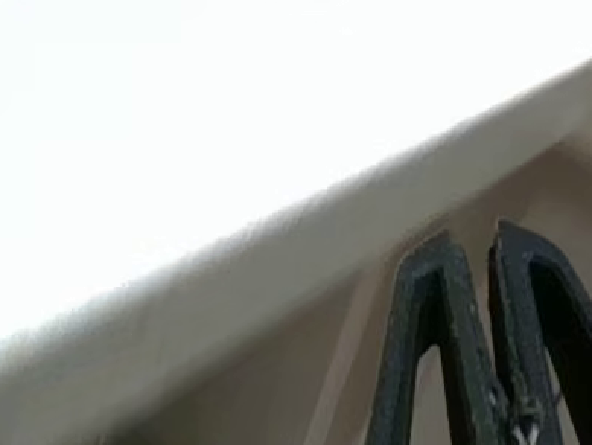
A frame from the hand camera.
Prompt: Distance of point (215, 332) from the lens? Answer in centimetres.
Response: 23

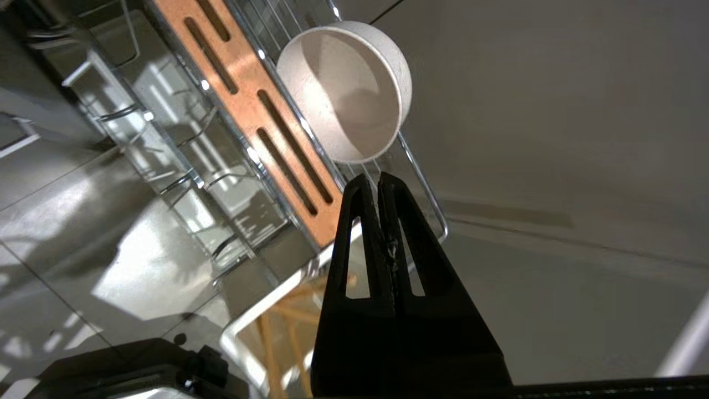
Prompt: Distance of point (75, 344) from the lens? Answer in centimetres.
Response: 70

